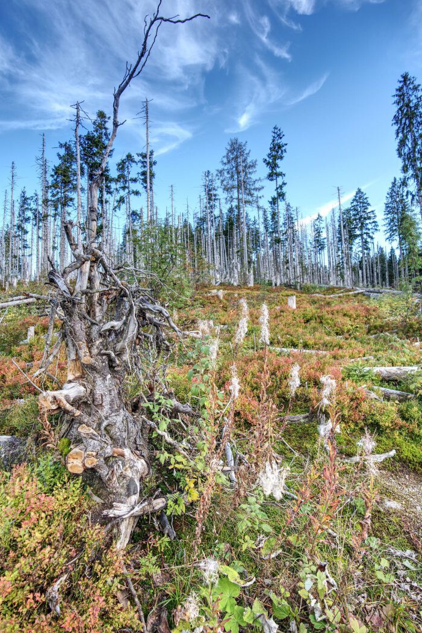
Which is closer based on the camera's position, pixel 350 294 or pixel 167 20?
pixel 167 20

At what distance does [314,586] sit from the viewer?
211 centimetres

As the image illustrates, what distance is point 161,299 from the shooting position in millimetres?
9567

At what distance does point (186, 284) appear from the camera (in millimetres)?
10115

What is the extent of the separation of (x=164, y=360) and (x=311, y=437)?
8.97 ft

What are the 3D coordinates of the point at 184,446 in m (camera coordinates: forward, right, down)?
(3.07, -0.31, 1.49)

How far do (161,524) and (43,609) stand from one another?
1.18 m

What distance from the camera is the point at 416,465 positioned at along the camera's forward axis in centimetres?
386

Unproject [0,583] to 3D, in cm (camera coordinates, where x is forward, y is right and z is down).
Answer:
(153, -126, 161)

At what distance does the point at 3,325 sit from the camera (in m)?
10.9

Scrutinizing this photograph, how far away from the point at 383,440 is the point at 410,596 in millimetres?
2397

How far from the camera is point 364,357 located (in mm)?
7832

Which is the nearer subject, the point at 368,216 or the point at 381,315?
the point at 381,315

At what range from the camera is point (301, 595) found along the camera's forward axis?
1982 millimetres

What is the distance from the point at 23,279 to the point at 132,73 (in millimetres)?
44160

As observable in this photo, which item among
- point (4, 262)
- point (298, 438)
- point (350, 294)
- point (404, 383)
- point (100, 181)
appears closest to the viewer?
point (100, 181)

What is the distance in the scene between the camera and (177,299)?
876 cm

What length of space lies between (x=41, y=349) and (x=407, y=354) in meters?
10.6

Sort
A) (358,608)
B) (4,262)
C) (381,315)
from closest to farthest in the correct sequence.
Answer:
1. (358,608)
2. (381,315)
3. (4,262)

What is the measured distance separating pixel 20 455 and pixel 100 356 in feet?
4.59

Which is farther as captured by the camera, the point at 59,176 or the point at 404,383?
the point at 59,176

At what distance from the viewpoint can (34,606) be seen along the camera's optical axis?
5.54 feet

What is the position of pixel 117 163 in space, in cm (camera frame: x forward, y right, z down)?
(3167, -1067, -1713)
